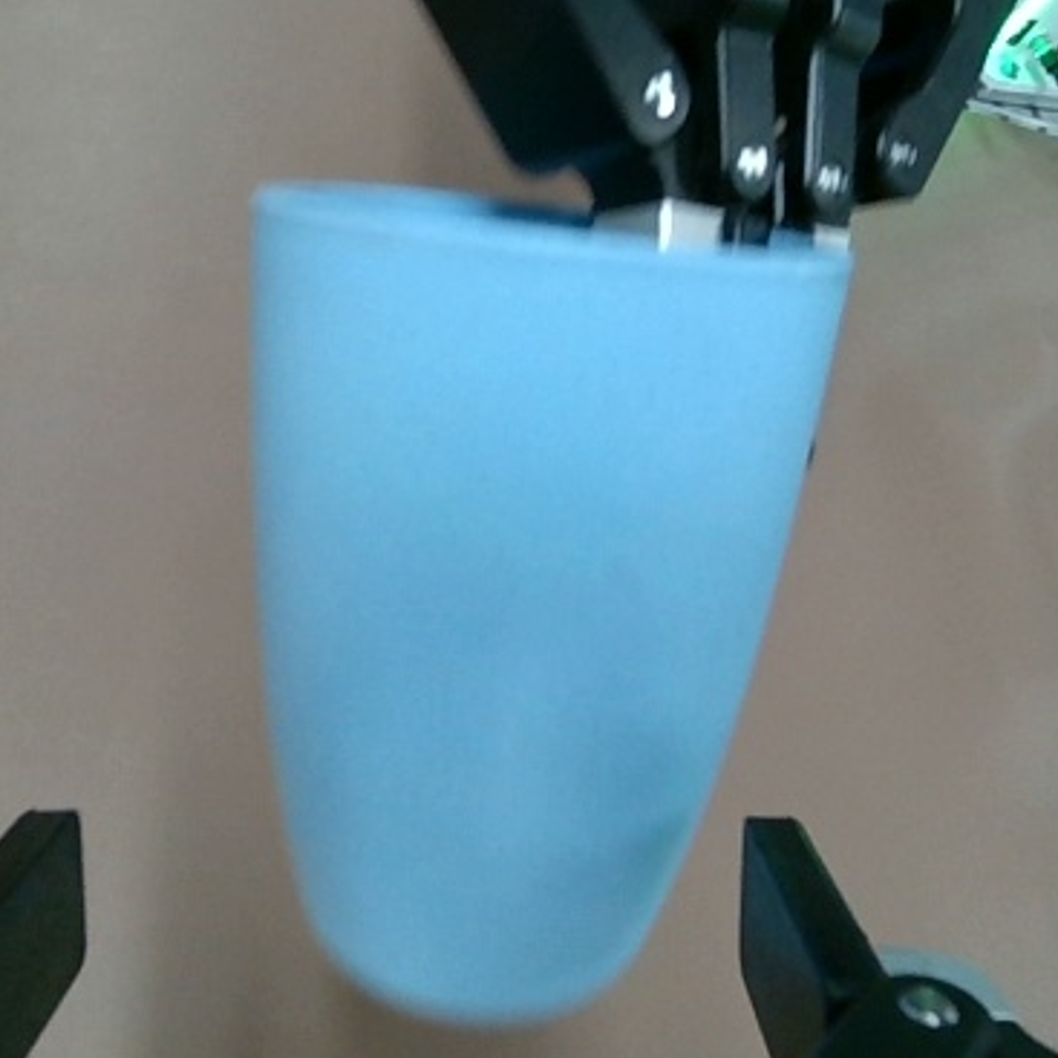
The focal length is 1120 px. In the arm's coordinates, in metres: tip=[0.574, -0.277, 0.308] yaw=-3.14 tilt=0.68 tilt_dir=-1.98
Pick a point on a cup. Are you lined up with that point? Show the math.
Cup: at (531, 422)
Going straight down, the gripper lands at: (341, 889)
Gap right in the image ≈ 0.010 m
Gap up in the image ≈ 0.057 m
Image right, in the arm's axes = (cos(yaw), sin(yaw)) = (cos(-3.14), sin(-3.14)) = (-1.000, -0.002)
Image up, in the arm's axes = (-sin(yaw), cos(yaw)) = (0.002, -1.000)
Move = gap right × image right + gap up × image up = 0.010 × (-1.000, -0.002) + 0.057 × (0.002, -1.000) = (-0.010, -0.057) m
Goal = tip + move = (0.574, -0.277) + (-0.010, -0.057) = (0.564, -0.334) m
Distance to move = √((-0.010)² + (-0.057)²) = 0.058 m
Lined up (within 0.02 m)? 0.058 ≥ 0.02, so no
